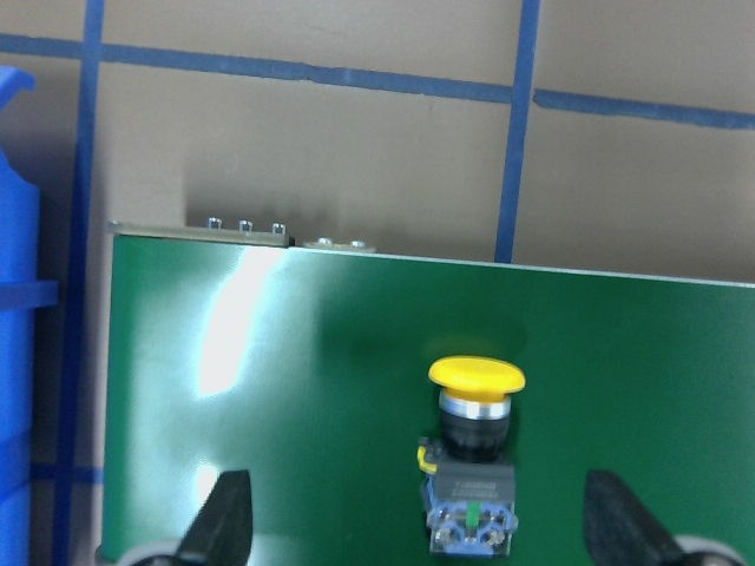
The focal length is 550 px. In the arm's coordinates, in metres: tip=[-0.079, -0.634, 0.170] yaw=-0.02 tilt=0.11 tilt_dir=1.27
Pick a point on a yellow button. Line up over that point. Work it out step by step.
Yellow button: pixel (470, 377)
Spot straight below the gripper: (404, 409)
Error right in the picture ≈ 0.029 m
Error up in the picture ≈ 0.016 m
Picture right, in the arm's axes = (cos(yaw), sin(yaw)) = (cos(-0.02), sin(-0.02)) = (1.000, -0.020)
Picture up, in the arm's axes = (-sin(yaw), cos(yaw)) = (0.020, 1.000)
Move = error right × picture right + error up × picture up = 0.029 × (1.000, -0.020) + 0.016 × (0.020, 1.000) = (0.029, 0.015) m
Target = tip + move = (-0.079, -0.634) + (0.029, 0.015) = (-0.050, -0.619) m
Distance to move = √(0.029² + 0.015²) = 0.033 m
Lined up already (within 0.02 m)? 0.033 ≥ 0.02, so no
